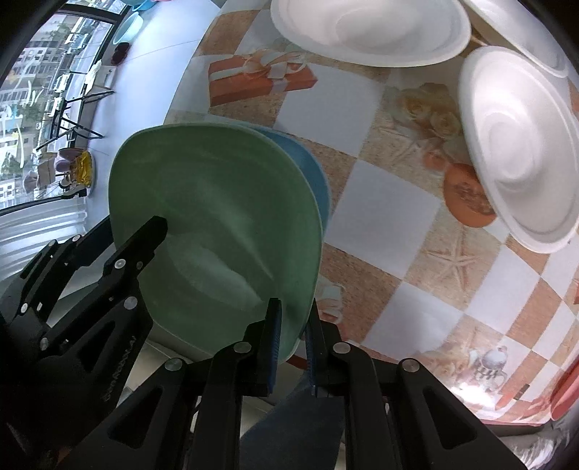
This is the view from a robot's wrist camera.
- What's the depth to the spot at (421, 376)? (in cm) Return JSON.
- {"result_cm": 5.8}
- Compute the depth difference, the spot at (360, 179) minus the spot at (392, 368). (in cm) Return JSON.
- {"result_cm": 6.9}
- whats closer to the camera the spot at (348, 93) or the spot at (222, 94)
Return JSON.
- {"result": "spot at (348, 93)"}
- What is the distance between the camera and the spot at (300, 220)? (in cm) Return JSON.
- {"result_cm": 10.1}
- How much distance separates the camera from the spot at (443, 161)? (in cm) Return JSON.
- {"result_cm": 11.5}
- I'd like to know the distance between the spot at (443, 161) and the spot at (300, 220). (in cm) Return JSON.
- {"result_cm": 10.8}
